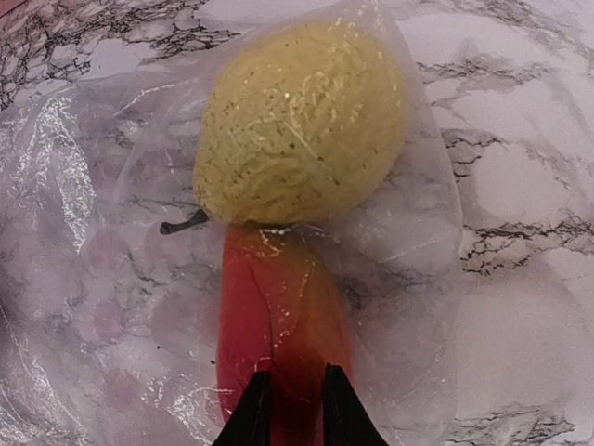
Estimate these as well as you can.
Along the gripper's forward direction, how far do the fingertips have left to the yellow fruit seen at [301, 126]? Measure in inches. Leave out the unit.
1.5

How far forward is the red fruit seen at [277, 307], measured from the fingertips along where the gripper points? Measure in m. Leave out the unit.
0.016

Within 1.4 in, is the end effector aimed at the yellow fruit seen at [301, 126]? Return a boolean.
false

